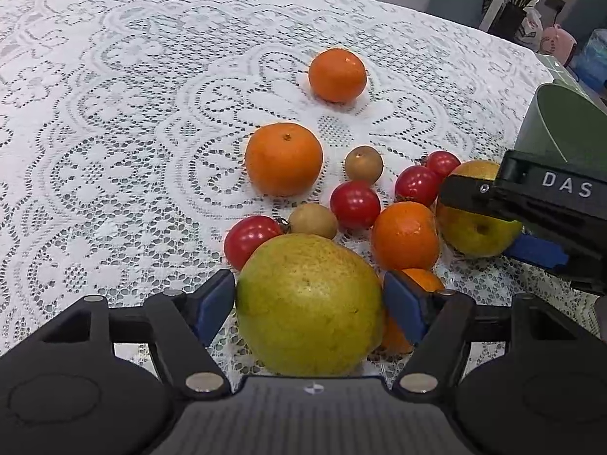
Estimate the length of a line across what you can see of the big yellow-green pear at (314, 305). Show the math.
Real size ≈ 5.8 cm
Edges: (236, 305), (383, 305)
Size in the image = 383 - 236 = 147 px
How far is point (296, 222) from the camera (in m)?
0.20
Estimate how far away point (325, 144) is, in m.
0.27
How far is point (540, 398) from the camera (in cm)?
4.8
